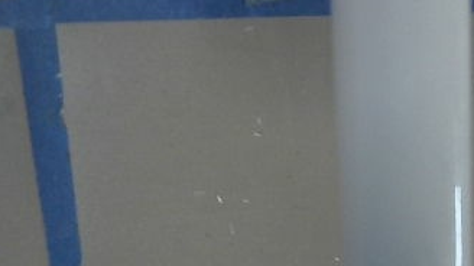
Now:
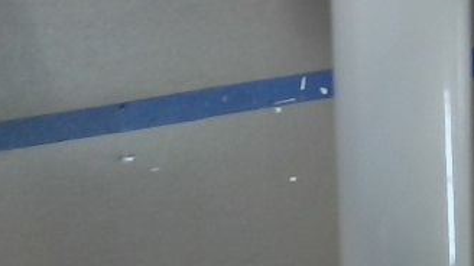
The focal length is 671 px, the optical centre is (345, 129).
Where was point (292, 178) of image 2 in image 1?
out of view
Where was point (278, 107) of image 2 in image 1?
out of view
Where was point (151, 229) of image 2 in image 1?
out of view
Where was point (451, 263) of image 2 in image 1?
moved
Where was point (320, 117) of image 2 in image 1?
out of view
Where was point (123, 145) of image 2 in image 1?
out of view
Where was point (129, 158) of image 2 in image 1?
out of view
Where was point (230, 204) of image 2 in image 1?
out of view
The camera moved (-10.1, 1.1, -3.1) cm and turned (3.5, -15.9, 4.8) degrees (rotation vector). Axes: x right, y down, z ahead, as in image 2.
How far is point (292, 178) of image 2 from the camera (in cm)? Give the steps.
In image 1: out of view, so can't triangulate
Estimated depth ≈ 22.9 cm
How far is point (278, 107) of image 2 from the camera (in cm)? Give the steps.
In image 1: out of view, so can't triangulate
Estimated depth ≈ 21.7 cm
